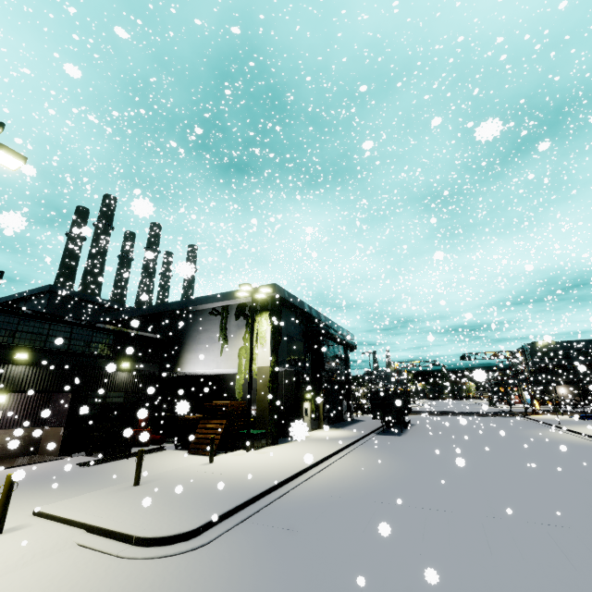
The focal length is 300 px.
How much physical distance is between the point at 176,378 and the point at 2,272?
15.9 metres

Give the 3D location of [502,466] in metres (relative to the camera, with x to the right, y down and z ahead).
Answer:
(9.78, 8.08, 14.01)

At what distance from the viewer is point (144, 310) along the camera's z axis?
86.0 feet

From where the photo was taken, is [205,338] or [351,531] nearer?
[351,531]

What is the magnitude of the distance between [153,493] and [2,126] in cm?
1155

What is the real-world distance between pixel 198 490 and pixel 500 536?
8.85 m

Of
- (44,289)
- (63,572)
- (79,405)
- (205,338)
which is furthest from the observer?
(44,289)

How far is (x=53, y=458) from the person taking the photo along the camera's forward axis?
16.1 m

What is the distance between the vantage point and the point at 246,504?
9.08 metres

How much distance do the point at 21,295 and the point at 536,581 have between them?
49.9 meters

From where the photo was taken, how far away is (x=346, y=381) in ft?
122

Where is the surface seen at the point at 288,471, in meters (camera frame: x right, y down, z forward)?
(-0.33, 7.42, 12.52)

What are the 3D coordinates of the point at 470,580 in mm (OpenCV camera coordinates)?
(3267, 5330, 5547)

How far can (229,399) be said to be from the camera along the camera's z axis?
84.5 ft

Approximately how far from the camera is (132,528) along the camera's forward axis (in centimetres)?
720

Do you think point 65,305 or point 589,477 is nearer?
point 589,477

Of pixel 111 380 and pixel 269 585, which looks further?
pixel 111 380

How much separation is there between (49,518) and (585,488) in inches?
689

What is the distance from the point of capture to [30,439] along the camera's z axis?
56.0 ft

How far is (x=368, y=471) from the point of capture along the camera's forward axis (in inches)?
529

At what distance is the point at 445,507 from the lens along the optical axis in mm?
9102

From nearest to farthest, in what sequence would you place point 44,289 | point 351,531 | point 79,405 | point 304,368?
point 351,531
point 79,405
point 304,368
point 44,289

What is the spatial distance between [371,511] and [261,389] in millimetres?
11844
